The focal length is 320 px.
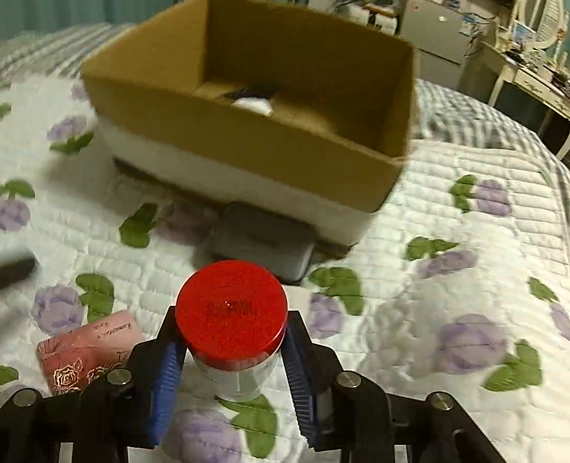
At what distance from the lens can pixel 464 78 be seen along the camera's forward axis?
66.06 inches

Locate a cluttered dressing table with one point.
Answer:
[547,76]

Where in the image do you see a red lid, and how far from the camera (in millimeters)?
(231,309), 98 millimeters

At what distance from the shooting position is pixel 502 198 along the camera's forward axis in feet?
0.909

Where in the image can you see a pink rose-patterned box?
(89, 352)

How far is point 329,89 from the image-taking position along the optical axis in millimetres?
322

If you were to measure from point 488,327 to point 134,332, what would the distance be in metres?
0.214

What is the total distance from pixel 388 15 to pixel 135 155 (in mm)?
1662

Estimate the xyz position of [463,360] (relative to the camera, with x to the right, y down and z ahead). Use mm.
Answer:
(97, 66, 141)

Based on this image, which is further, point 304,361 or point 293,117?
point 293,117

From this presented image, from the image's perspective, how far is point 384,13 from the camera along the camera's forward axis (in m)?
1.319

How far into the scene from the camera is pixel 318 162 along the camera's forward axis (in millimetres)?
170

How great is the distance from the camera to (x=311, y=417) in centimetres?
6.7

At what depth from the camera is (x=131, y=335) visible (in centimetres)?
17.6

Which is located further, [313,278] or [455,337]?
[313,278]

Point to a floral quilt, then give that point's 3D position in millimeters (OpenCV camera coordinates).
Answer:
[468, 290], at (123, 38, 185)

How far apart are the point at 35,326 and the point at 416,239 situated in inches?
11.97

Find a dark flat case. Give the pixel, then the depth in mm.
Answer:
[261, 242], 207 mm

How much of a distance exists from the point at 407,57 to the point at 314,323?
0.817 feet

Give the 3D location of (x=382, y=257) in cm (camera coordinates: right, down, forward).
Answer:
(7.7, 2.0, 24.5)

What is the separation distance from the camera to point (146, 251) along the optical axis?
219 mm

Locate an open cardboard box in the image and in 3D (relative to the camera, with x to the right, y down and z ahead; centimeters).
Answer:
[245,128], at (-2.0, -5.6, 16.7)

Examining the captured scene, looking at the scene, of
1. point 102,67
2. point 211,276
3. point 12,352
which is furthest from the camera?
point 102,67
